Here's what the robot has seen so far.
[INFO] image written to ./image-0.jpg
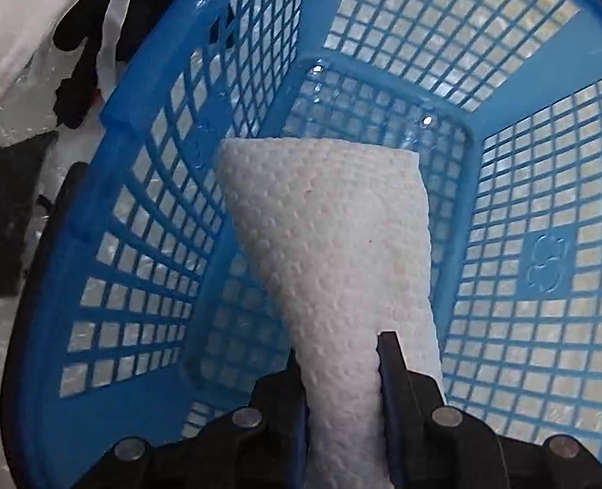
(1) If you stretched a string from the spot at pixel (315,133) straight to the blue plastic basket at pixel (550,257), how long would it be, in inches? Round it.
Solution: 6 inches
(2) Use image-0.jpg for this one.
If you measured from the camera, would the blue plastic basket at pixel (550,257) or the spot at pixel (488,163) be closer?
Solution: the blue plastic basket at pixel (550,257)
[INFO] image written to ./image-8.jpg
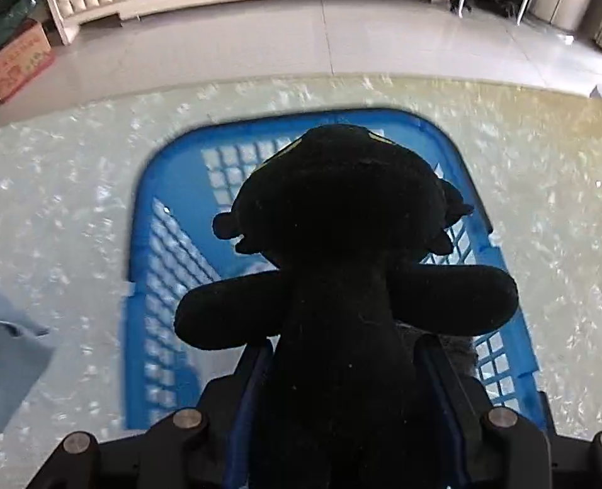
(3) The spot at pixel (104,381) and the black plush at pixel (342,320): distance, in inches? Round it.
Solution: 9 inches
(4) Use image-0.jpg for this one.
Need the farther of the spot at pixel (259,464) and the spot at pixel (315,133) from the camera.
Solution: the spot at pixel (315,133)
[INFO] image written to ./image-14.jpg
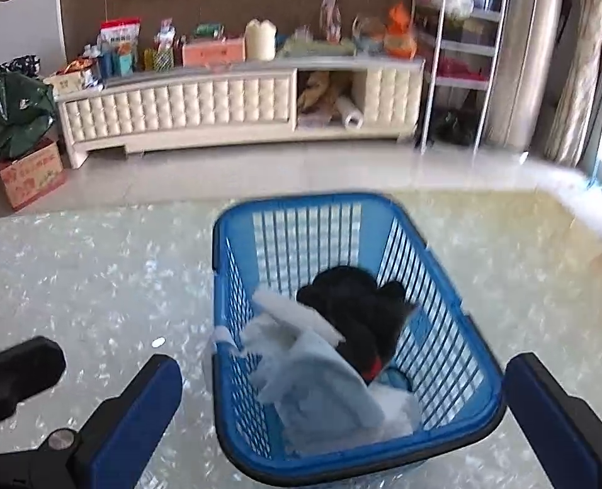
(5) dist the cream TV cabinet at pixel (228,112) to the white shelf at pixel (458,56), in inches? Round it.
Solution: 44 inches
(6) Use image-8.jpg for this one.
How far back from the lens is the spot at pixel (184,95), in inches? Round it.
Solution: 15 inches
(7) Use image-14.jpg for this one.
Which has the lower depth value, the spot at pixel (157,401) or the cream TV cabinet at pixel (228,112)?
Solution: the spot at pixel (157,401)
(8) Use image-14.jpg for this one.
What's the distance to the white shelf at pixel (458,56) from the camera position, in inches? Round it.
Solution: 62 inches
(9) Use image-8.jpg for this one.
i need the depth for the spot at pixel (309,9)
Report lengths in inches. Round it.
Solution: 50 inches
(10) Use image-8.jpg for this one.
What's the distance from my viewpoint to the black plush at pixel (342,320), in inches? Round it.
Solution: 3 inches
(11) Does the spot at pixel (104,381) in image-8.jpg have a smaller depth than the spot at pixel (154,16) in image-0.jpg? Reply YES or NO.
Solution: NO
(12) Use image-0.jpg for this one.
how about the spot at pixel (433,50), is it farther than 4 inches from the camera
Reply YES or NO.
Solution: YES
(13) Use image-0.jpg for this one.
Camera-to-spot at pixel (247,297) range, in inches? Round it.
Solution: 7 inches
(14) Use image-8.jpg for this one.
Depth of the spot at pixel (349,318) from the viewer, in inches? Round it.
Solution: 3 inches
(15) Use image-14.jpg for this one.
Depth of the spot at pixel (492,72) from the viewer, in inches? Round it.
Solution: 59 inches
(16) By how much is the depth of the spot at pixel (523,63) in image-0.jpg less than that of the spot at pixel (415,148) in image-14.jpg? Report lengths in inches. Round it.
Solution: 63 inches
